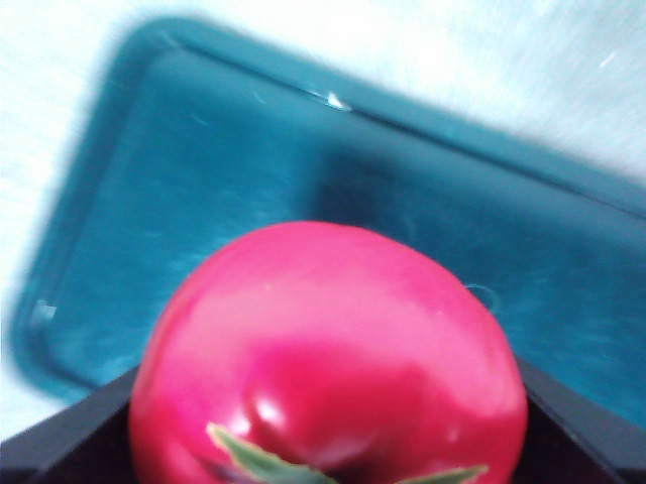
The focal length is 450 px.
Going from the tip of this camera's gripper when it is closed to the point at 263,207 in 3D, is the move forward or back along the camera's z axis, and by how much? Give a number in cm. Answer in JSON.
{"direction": "forward", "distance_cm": 5.7}

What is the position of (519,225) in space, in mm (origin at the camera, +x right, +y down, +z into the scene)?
(71, -6, 172)

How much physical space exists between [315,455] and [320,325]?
18 millimetres

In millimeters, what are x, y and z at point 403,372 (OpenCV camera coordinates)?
(11, 20, 69)

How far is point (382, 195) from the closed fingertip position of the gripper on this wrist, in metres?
0.074

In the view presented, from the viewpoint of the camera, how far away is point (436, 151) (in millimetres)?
176

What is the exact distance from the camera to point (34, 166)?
0.625 ft

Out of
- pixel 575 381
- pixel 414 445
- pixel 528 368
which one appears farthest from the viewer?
pixel 575 381

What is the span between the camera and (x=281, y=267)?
0.251 ft

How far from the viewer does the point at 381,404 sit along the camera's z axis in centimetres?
6.8

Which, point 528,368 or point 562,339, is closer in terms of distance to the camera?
point 528,368

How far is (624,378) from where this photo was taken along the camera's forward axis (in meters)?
0.168

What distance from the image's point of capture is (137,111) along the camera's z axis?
7.26 inches

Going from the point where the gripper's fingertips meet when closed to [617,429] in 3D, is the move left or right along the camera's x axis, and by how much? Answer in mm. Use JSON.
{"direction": "right", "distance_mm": 47}

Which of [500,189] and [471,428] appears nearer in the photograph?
[471,428]

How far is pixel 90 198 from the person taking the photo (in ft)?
0.607

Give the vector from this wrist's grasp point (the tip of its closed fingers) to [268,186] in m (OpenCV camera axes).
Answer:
(-0.026, -0.051, 0.057)

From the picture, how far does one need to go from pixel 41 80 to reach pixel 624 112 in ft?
0.761

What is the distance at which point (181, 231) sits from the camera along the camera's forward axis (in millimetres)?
183

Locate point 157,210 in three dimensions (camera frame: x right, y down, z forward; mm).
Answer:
(-70, -12, 184)

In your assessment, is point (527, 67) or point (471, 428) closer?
point (471, 428)

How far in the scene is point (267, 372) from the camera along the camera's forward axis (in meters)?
0.068

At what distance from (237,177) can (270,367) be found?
0.125 metres

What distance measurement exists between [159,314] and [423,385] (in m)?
0.141

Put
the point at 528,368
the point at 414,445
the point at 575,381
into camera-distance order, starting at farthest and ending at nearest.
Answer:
the point at 575,381, the point at 528,368, the point at 414,445

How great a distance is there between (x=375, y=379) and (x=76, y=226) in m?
0.162

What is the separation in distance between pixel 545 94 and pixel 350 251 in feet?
0.445
